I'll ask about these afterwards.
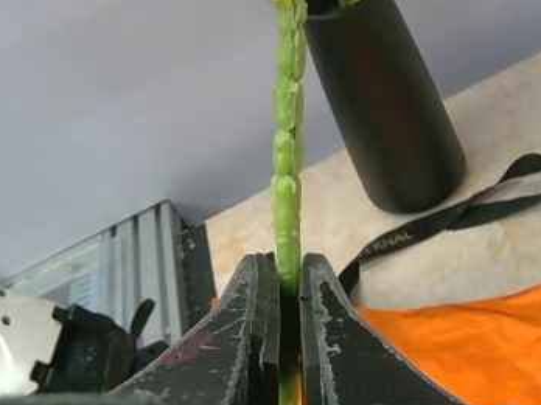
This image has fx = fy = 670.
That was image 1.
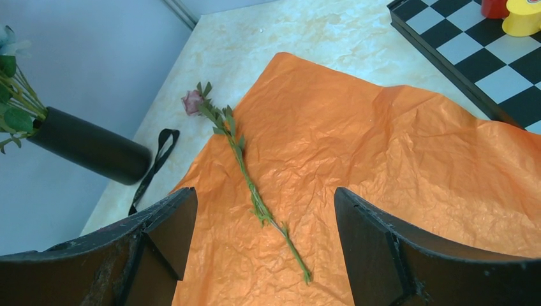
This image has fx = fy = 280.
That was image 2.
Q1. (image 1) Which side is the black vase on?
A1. right

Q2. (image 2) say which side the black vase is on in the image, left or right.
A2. left

